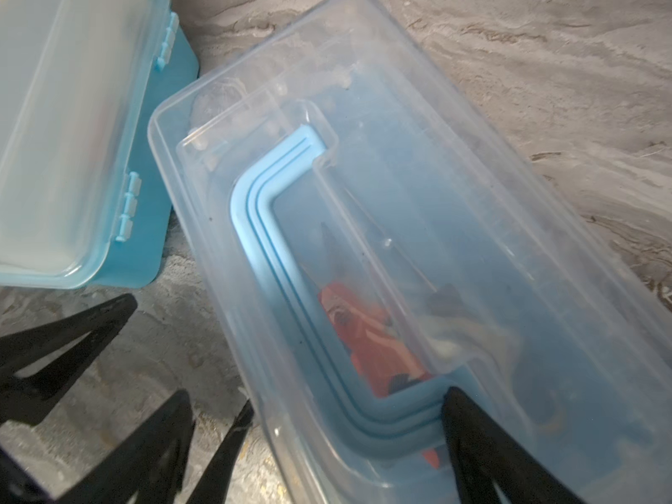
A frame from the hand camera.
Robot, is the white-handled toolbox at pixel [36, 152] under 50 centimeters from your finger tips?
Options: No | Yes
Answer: Yes
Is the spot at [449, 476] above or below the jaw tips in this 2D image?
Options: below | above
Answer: below
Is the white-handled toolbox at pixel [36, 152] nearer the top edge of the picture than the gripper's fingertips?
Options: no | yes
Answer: yes
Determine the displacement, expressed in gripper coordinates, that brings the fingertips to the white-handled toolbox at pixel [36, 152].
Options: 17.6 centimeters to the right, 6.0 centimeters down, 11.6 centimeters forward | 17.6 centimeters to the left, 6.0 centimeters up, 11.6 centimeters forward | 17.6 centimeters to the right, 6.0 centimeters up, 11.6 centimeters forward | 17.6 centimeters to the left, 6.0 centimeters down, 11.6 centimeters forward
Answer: 17.6 centimeters to the left, 6.0 centimeters up, 11.6 centimeters forward
